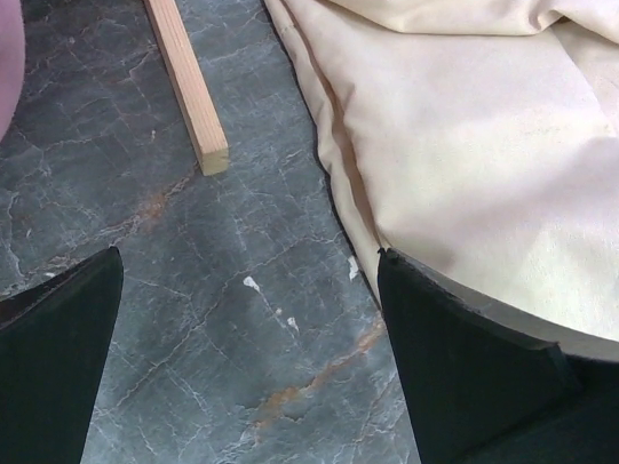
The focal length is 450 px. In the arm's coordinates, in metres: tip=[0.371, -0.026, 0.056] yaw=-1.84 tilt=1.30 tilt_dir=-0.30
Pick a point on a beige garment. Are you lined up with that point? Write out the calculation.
Beige garment: at (463, 105)
Where the gripper would land if lowered straight down: (240, 295)
Error right in the image ≈ 0.096 m
Error up in the image ≈ 0.077 m
Image right, in the arm's axes = (cos(yaw), sin(yaw)) = (cos(-1.84), sin(-1.84)) = (-0.266, -0.964)
Image up, in the arm's axes = (-sin(yaw), cos(yaw)) = (0.964, -0.266)
Move = error right × image right + error up × image up = 0.096 × (-0.266, -0.964) + 0.077 × (0.964, -0.266) = (0.049, -0.113) m
Goal = tip + move = (0.371, -0.026) + (0.049, -0.113) = (0.420, -0.139) m
Length of the move = √(0.049² + (-0.113)²) = 0.123 m
Lined up (within 0.02 m)? 0.123 ≥ 0.02, so no
